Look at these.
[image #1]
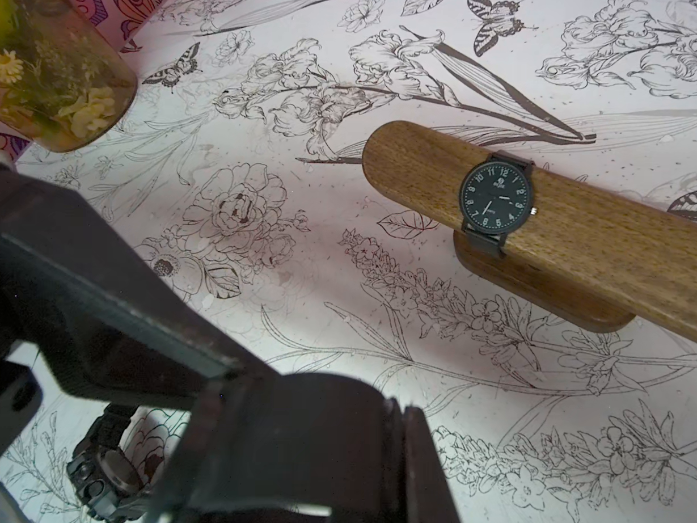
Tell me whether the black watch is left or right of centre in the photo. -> right
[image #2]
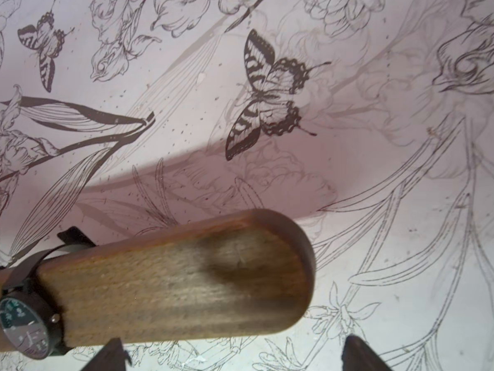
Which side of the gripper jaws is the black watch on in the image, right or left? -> left
